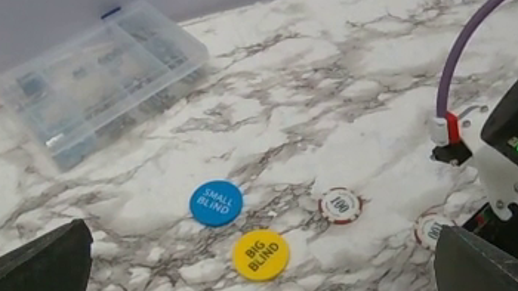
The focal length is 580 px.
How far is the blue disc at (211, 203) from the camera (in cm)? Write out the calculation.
Real span ≈ 4.9 cm
Edge pixels: (190, 203), (241, 203)
Span in the image = 241 - 190 = 51 px
Depth = focal length * real span / span in the image = 580 * 4.9 / 51 = 55.7 cm
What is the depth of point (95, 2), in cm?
66.4
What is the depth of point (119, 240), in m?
0.534
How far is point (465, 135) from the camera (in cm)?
39.2
